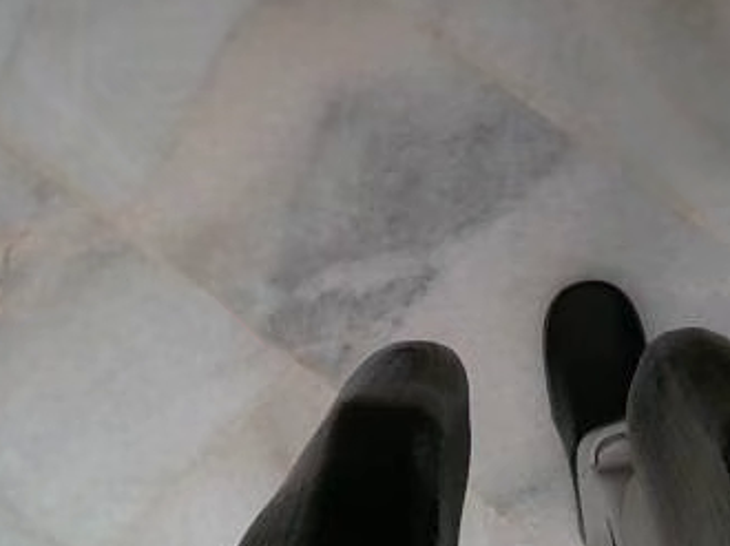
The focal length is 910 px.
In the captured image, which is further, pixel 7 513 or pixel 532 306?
pixel 7 513

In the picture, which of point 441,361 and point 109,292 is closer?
point 441,361

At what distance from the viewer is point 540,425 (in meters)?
0.651

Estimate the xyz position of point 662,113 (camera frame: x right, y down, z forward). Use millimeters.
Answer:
(215, -116, 633)

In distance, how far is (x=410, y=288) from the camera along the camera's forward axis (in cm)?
67.6

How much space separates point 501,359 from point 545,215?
111 mm

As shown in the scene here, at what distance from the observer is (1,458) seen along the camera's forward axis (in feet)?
2.485

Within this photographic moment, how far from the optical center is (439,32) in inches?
26.48

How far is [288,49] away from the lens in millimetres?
700

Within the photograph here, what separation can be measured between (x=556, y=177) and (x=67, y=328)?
0.400 meters

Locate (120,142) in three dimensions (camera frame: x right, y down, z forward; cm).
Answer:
(-18.6, -10.0, 73.2)

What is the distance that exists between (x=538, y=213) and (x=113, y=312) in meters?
0.340

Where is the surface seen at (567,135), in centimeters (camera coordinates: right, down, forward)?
(14.8, -10.0, 64.9)

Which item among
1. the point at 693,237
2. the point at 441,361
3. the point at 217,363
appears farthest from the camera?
the point at 217,363

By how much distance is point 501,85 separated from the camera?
0.661 m

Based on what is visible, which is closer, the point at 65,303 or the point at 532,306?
the point at 532,306

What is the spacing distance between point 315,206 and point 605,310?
0.231 meters

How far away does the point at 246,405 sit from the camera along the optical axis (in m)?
0.706

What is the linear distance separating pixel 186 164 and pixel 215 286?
0.315ft

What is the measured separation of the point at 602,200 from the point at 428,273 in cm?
14.0

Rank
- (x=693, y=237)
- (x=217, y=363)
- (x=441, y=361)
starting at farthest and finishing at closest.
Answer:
(x=217, y=363), (x=693, y=237), (x=441, y=361)

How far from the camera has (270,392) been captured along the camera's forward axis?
70.1 cm

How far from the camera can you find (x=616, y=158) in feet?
2.102
